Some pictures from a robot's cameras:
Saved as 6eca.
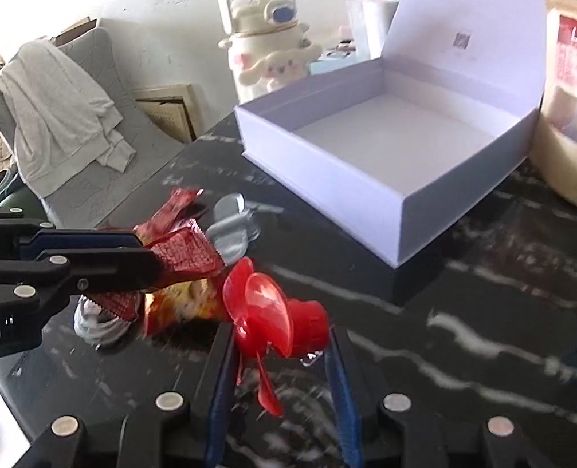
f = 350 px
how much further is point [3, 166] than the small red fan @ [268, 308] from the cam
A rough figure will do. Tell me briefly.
Close to 124 centimeters.
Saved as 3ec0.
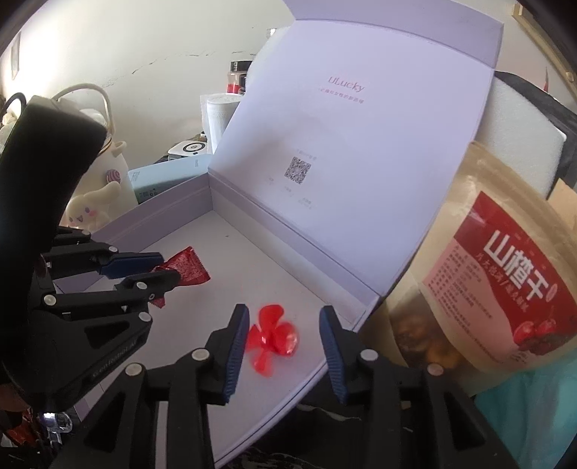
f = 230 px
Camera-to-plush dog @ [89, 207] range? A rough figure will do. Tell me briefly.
Close to 15 centimeters.
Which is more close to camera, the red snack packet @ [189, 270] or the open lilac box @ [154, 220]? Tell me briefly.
The red snack packet.
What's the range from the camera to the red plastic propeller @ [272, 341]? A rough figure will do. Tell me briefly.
Roughly 16 centimeters from the viewpoint.
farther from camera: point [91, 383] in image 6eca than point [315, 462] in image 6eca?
yes
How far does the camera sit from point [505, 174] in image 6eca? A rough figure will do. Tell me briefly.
27 centimeters or so.
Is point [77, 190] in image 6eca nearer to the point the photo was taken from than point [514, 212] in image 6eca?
no
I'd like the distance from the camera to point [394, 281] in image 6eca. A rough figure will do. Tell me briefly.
It's about 22 centimeters away.
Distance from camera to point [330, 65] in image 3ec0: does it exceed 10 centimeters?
yes
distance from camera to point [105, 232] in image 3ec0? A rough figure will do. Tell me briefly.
It's about 17 centimeters away.
